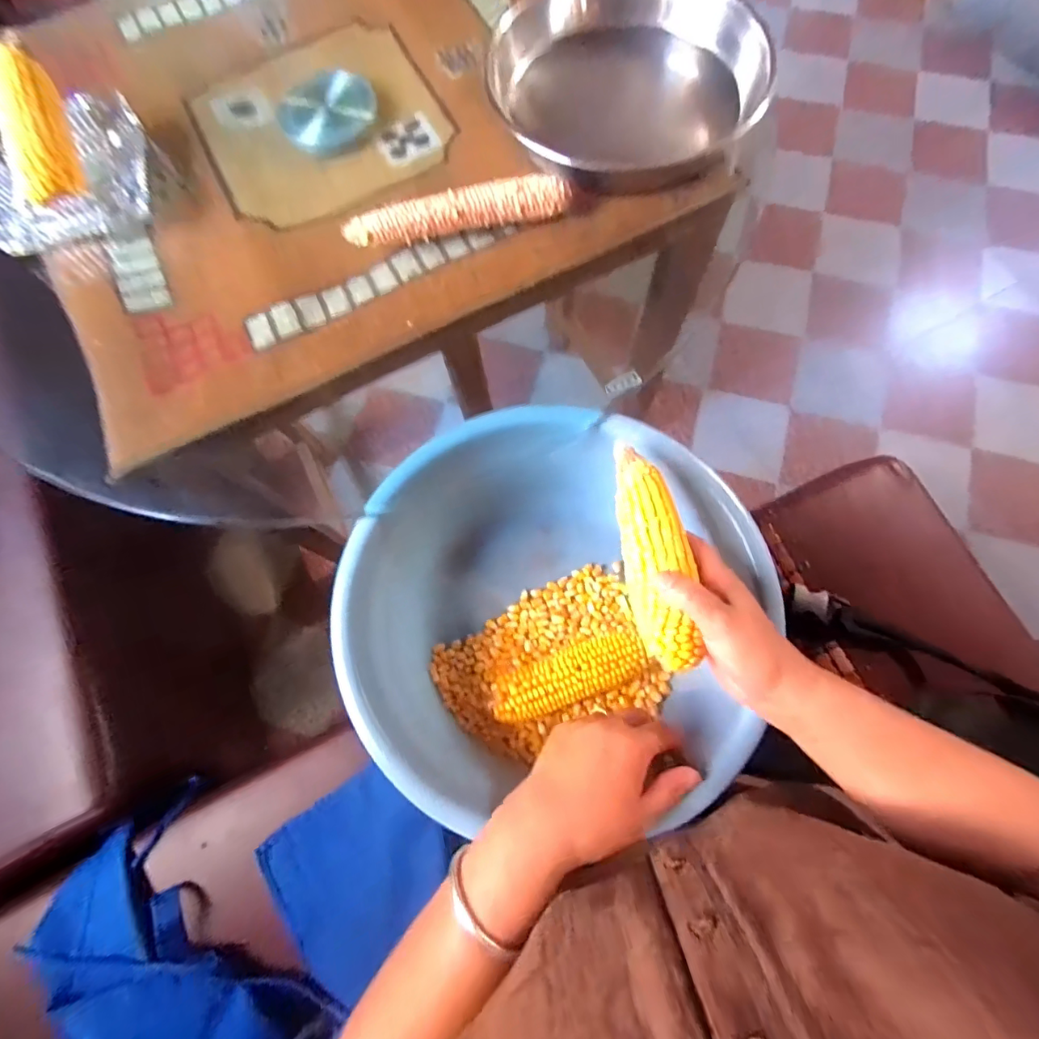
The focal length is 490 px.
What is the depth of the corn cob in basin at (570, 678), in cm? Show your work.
Edges: (492, 710), (643, 646)
Physical span ~ 15.3 cm
Span in the image = sqrt((643 - 492)**2 + (710 - 646)**2) = 164 px
Distance = focal length * physical span / span in the image = 490 * 15.3 / 164 = 45.7 cm
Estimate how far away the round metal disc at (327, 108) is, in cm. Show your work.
Edges: (275, 113), (379, 113)
Physical span ~ 11.7 cm
Span in the image = 379 - 275 = 104 px
Distance = focal length * physical span / span in the image = 490 * 11.7 / 104 = 55.1 cm
